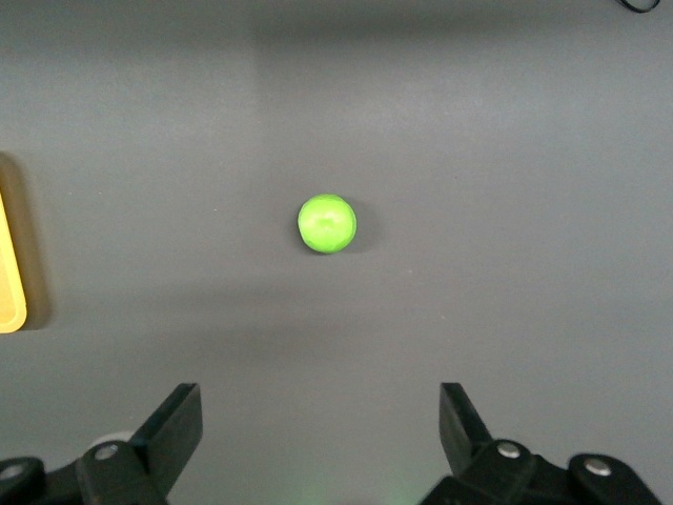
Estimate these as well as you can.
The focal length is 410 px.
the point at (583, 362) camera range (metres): 0.621
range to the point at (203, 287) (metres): 0.604
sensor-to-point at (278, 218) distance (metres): 0.580
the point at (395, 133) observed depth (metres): 0.553
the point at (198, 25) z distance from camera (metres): 0.528
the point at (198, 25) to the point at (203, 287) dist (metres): 0.358
